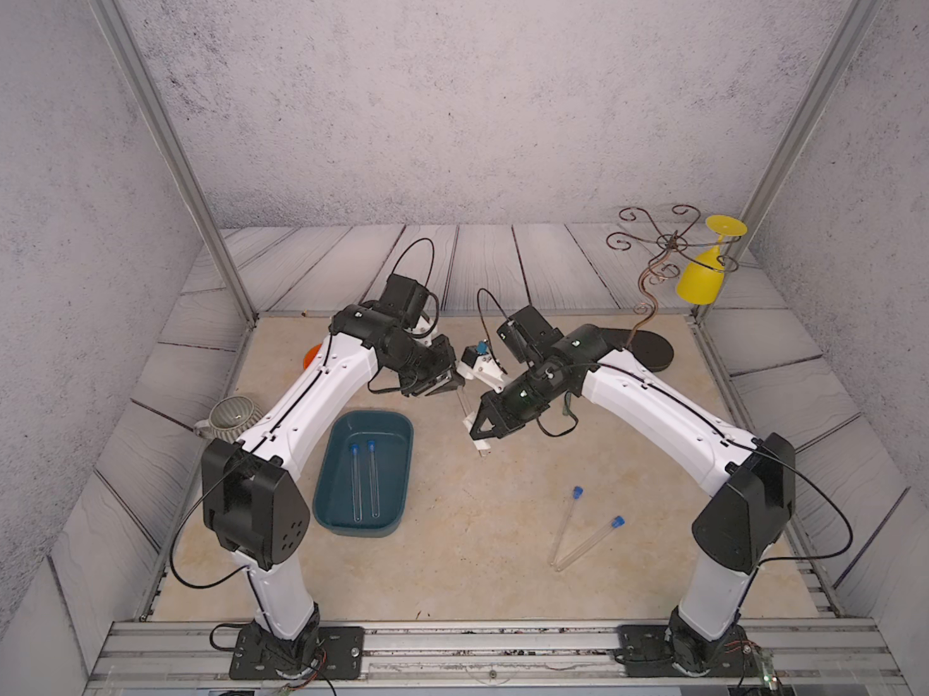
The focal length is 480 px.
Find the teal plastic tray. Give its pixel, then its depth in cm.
(364, 476), 93.7 cm
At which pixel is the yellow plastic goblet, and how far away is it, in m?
(699, 282), 0.992 m
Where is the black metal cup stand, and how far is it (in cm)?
(670, 250), 92.3 cm
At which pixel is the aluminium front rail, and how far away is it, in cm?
(811, 661), 73.8 cm
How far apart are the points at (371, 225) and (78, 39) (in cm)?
56.1
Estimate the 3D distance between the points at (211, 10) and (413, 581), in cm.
100.2
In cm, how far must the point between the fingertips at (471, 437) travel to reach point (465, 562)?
24.4
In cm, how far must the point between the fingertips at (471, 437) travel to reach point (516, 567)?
26.1
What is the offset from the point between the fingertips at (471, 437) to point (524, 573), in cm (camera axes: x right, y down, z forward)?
9.6, 24.8, 5.9
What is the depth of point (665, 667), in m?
0.723
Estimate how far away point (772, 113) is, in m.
0.894
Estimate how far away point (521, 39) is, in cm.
80.7
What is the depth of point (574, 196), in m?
1.030
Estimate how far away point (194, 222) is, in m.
1.029
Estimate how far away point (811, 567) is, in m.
0.851
